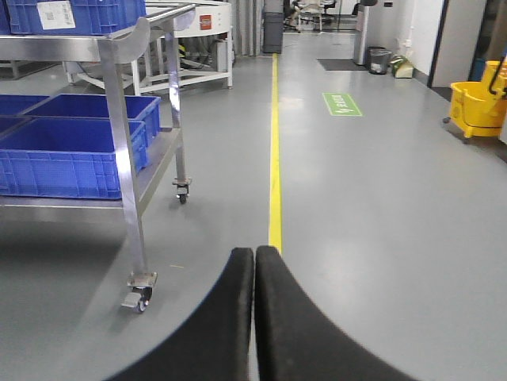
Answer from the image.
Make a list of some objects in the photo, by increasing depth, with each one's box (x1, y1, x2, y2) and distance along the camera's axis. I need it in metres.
- metal rolling cart: [0, 4, 195, 313], 0.974 m
- blue plastic crate: [6, 0, 146, 35], 1.131 m
- blue plastic crate: [0, 118, 147, 199], 1.216 m
- blue plastic crate: [25, 94, 160, 146], 1.581 m
- yellow mop bucket: [444, 60, 507, 139], 2.646 m

